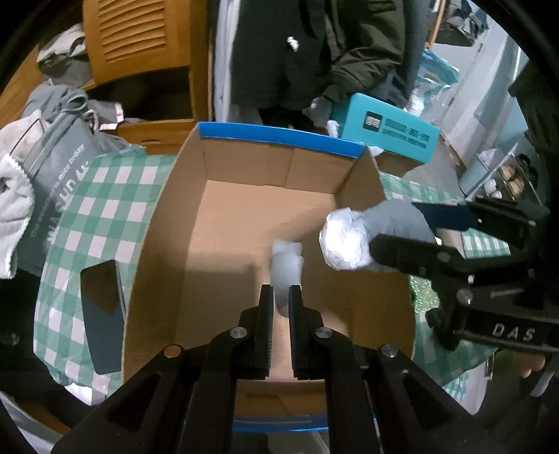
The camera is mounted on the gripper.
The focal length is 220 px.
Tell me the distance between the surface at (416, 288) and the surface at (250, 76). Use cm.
That's roughly 55.9 cm.
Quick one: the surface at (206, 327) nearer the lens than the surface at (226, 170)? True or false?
True.
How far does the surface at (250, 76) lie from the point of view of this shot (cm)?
41.1 cm or so.
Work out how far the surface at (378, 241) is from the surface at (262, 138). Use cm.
20.1 cm
